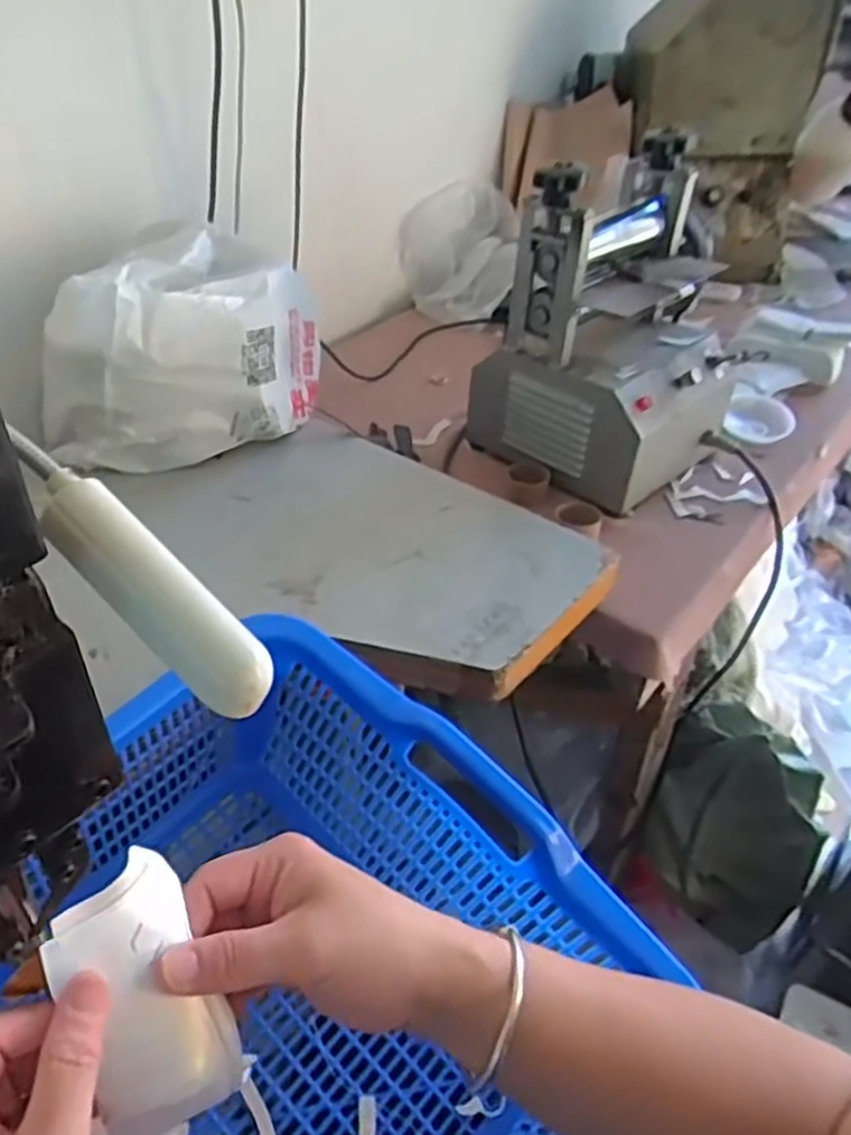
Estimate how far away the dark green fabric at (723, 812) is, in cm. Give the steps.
Endpoints: (667, 759), (814, 872)
Real span: about 23.3 cm
Span in the image = sqrt((814 - 667)^2 + (872 - 759)^2) = 185 px
Focal length: about 780 px
Distance = focal length * real span / span in the image = 780 * 23.3 / 185 = 98.2 cm
